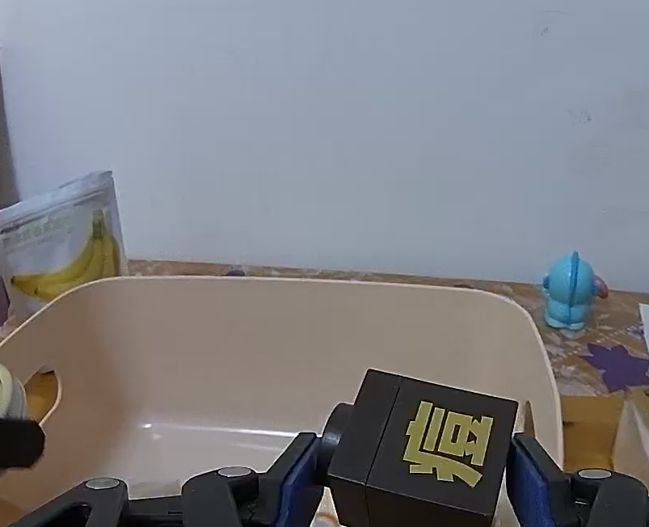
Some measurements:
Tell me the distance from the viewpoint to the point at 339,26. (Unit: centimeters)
Approximately 55.1 cm
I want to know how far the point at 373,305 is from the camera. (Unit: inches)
Approximately 13.8 in
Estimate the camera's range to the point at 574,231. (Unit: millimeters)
Approximately 569 mm
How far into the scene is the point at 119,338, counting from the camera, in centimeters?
Approximately 39.1 cm
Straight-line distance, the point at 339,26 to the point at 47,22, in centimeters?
Approximately 35.4 cm
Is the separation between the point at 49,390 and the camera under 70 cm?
Yep
